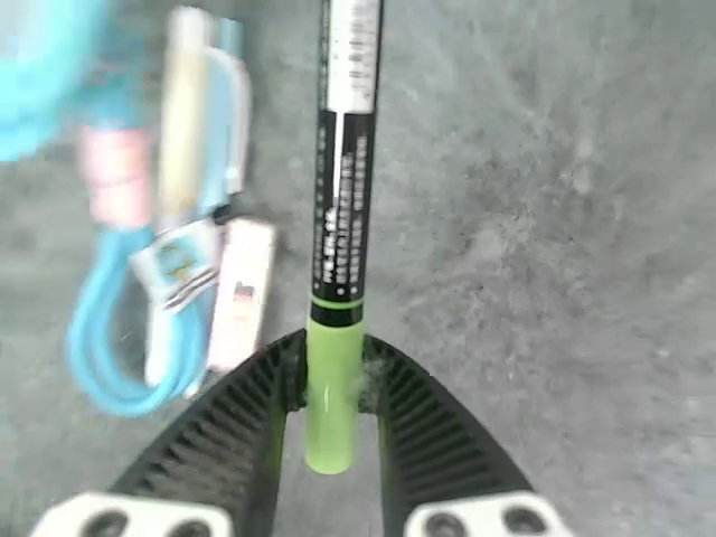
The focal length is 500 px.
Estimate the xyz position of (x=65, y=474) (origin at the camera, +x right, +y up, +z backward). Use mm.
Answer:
(-134, -91, -224)

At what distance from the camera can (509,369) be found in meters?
0.223

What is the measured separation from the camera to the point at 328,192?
105 mm

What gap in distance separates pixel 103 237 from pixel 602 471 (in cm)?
24.2

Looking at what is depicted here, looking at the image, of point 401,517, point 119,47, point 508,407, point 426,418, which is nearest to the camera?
point 401,517

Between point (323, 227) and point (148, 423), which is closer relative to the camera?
point (323, 227)

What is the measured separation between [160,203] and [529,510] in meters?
0.172

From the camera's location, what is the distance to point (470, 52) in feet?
0.632

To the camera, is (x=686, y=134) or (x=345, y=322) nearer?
(x=345, y=322)

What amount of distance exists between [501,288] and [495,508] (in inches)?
5.78

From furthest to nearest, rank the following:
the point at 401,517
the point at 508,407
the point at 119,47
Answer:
the point at 508,407, the point at 119,47, the point at 401,517

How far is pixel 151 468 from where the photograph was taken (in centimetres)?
8.5

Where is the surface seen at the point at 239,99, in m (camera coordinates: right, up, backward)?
(-0.048, 0.063, -0.189)

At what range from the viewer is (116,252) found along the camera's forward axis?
196 millimetres

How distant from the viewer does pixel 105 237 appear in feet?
0.658

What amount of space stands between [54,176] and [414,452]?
0.180 m

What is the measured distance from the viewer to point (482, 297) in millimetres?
215

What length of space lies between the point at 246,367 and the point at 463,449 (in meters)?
0.051

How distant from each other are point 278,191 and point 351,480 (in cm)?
13.3

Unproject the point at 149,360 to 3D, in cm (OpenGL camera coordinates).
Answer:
(-9.1, -3.8, -21.0)

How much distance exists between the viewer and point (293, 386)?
11.8cm

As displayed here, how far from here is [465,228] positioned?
0.208 meters

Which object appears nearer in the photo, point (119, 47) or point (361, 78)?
point (361, 78)
